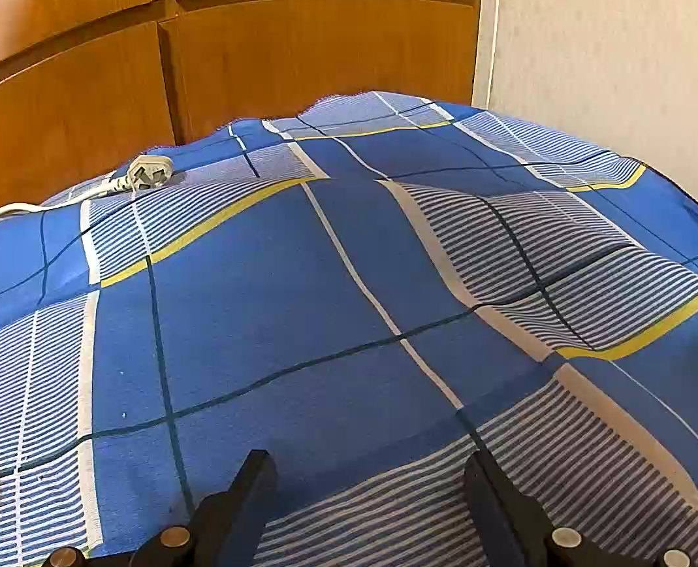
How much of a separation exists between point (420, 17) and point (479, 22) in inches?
4.03

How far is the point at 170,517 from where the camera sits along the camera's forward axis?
0.10m

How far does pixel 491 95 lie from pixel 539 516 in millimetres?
555

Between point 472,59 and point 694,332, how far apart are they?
48.6 cm

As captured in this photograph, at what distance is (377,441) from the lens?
121mm

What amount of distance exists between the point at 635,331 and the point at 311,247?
0.532ft

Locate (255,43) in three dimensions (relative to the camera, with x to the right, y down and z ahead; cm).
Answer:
(-10.0, -25.9, 36.5)

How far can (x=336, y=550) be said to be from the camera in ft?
0.30

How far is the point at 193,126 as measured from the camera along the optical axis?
38.9cm

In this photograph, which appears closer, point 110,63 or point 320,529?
point 320,529

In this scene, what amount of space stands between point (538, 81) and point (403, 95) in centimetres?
17.0

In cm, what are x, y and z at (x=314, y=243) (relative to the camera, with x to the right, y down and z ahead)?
(-1.7, -2.0, 19.6)

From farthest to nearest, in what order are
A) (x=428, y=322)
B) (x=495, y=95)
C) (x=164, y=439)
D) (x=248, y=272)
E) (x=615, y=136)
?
(x=495, y=95) > (x=615, y=136) > (x=248, y=272) > (x=428, y=322) > (x=164, y=439)

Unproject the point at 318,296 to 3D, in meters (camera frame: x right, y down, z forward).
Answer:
(-0.013, 0.006, 0.177)

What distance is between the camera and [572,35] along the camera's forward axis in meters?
0.34

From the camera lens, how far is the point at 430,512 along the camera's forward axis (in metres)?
0.10

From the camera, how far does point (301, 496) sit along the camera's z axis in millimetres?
106

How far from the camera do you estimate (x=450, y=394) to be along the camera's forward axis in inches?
5.24

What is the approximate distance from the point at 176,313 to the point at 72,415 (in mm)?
67

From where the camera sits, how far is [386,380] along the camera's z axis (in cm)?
14.0

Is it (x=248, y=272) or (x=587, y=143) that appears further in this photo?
(x=587, y=143)

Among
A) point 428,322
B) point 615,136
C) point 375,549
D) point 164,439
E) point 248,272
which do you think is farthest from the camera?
point 615,136

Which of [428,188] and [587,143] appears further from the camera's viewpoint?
[587,143]
